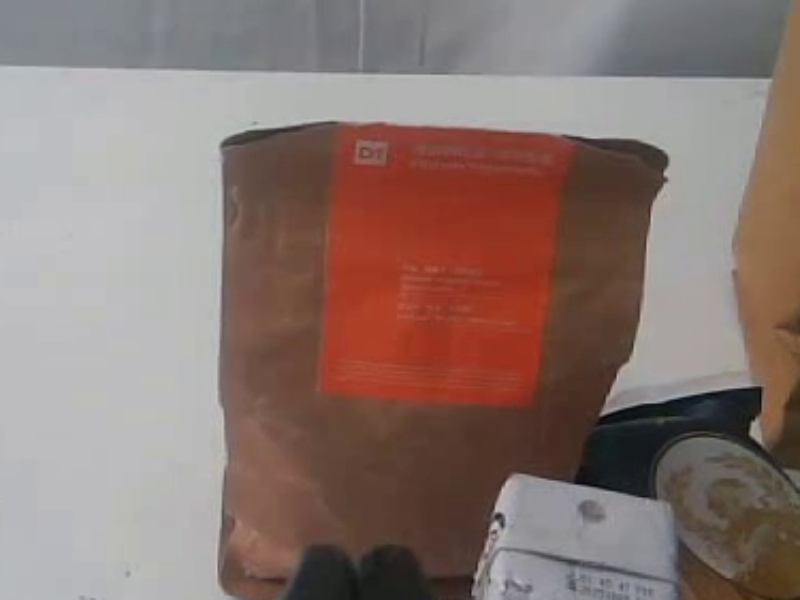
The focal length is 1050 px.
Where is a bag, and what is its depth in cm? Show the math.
Location: (434, 282)
Edge pixels: (220, 360), (619, 365)
Apparent size = √((619 − 220)² + (365 − 360)²) = 399 px
Actual size ≈ 11.9 cm
Depth = focal length × actual size ÷ apparent size = 1050 × 11.9 ÷ 399 = 31.3 cm
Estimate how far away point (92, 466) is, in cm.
41.5
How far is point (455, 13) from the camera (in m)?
0.76
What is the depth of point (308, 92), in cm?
70.8
